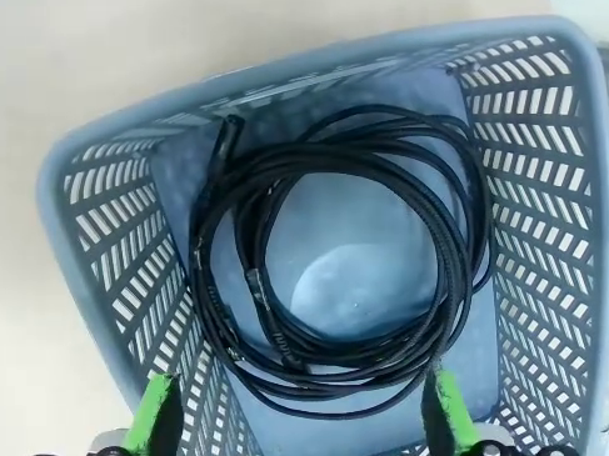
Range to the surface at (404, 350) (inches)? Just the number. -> 11.5
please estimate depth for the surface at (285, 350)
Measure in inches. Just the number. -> 11.4
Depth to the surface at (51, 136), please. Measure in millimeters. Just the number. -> 253
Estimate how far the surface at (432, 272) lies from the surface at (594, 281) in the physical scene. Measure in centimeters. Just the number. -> 12.5
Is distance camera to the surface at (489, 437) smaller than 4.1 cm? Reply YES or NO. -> NO
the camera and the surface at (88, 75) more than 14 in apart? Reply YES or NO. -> NO
